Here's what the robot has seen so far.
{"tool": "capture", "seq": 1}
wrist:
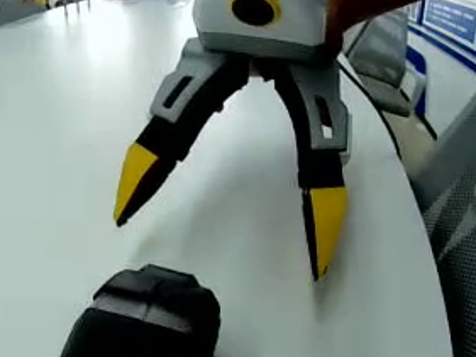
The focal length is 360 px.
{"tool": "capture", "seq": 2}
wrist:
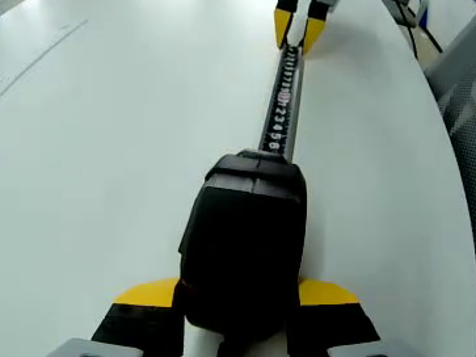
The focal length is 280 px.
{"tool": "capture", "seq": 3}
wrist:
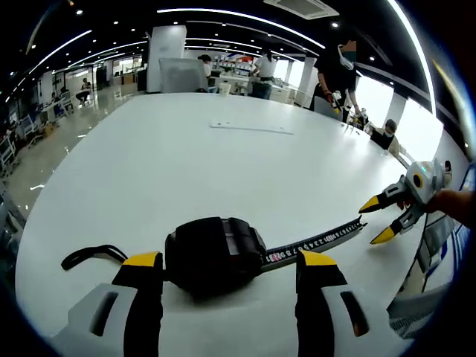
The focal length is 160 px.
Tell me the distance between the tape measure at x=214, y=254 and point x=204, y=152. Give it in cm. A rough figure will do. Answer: 28
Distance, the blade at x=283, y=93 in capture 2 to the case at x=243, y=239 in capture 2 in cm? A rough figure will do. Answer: 20
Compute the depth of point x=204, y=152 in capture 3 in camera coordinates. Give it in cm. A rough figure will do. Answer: 34
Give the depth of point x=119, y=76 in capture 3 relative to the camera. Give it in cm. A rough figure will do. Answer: 318
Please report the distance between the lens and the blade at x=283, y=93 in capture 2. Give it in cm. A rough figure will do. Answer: 26
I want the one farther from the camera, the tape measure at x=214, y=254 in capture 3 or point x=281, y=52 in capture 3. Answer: point x=281, y=52 in capture 3
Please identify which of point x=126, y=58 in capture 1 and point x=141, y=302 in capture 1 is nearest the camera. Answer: point x=141, y=302 in capture 1
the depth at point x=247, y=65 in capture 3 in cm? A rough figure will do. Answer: 441
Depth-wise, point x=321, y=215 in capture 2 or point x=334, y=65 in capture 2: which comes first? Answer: point x=321, y=215 in capture 2
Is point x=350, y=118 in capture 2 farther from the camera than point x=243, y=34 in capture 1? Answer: Yes
